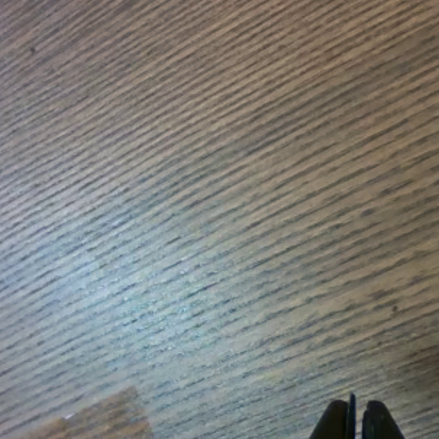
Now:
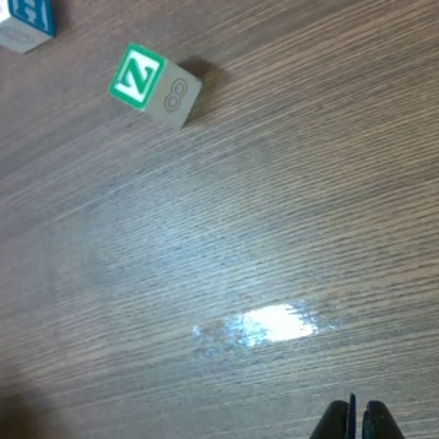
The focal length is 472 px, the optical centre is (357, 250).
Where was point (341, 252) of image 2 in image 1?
[127, 314]
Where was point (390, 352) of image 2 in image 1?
out of view
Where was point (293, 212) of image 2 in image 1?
[30, 254]
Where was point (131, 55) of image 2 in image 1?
out of view
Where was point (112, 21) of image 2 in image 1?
out of view
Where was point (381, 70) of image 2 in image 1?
out of view
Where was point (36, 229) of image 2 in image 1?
out of view
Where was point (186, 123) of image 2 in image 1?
out of view
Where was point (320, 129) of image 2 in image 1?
[46, 93]
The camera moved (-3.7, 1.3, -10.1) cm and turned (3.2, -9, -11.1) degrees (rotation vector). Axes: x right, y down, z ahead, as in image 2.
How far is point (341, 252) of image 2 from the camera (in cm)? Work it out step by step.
Same point in image 1: (127, 314)
Lens distortion: small
Without the rotation = (127, 314) rotated by (-3.2, 9, 11.1) degrees = (202, 300)
Parallax in x = 202 − 341 = -139 px
Pixels from centre = 202 − 357 = -155 px
Depth = (focal length × move right − pixels from centre × move ahead) ÷ parallax = (472 × (-3.7) − (-155) × (-10.1)) ÷ (-139) = (-1746.4 − 1565.5) ÷ (-139) = -3311.9 ÷ (-139) = 23.8 cm
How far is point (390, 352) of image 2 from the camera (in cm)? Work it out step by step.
Same point in image 1: out of view, so can't triangulate
Depth by eye ≈ 22.5 cm
